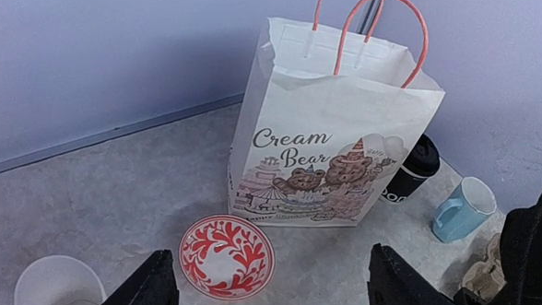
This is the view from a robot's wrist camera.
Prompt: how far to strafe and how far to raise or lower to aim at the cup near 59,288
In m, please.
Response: 0.21 to the left / 0.19 down

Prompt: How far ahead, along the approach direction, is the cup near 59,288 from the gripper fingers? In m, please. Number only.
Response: 0.08

